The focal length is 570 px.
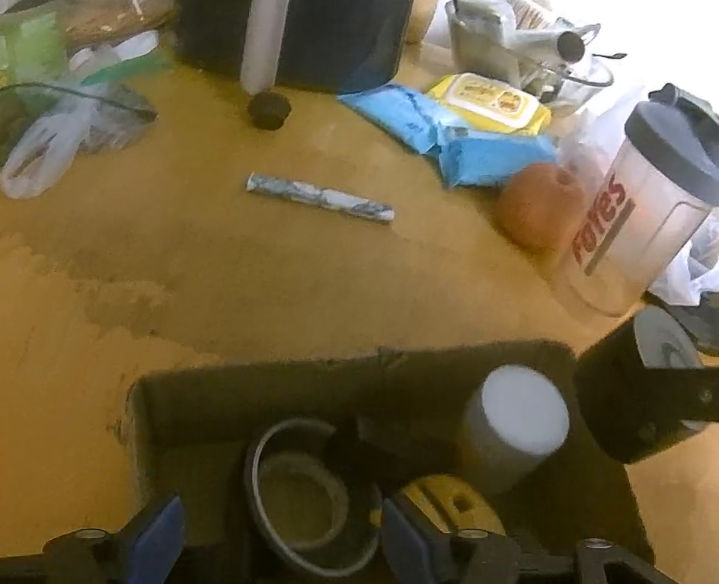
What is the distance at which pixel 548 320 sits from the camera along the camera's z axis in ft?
1.408

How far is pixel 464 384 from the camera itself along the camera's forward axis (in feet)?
1.005

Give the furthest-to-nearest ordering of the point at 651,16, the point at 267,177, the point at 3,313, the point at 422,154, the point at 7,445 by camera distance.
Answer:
the point at 651,16, the point at 422,154, the point at 267,177, the point at 3,313, the point at 7,445

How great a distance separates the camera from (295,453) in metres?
0.280

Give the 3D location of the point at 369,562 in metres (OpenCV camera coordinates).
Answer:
(0.008, 0.136, 0.264)

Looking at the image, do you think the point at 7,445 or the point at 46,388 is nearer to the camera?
the point at 7,445

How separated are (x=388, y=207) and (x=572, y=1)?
0.526 meters

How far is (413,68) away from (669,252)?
1.415ft

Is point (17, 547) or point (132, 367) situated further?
point (132, 367)

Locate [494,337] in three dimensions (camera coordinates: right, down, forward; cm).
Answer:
(9.8, 3.1, 40.2)

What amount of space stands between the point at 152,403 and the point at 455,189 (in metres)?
0.359

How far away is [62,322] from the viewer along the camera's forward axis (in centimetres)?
32.1

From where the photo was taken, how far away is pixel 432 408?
1.043 feet

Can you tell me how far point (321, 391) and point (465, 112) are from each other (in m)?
0.408

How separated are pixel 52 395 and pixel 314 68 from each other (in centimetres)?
42.0

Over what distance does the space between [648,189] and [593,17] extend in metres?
0.505

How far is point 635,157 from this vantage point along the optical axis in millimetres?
348

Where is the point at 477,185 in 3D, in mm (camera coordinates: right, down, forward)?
(109, -100, 512)

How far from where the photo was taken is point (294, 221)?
16.95 inches

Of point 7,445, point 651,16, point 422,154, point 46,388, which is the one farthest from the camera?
point 651,16

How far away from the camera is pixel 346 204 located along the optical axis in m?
0.445

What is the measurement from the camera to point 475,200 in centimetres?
51.2

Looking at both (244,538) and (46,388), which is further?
(46,388)
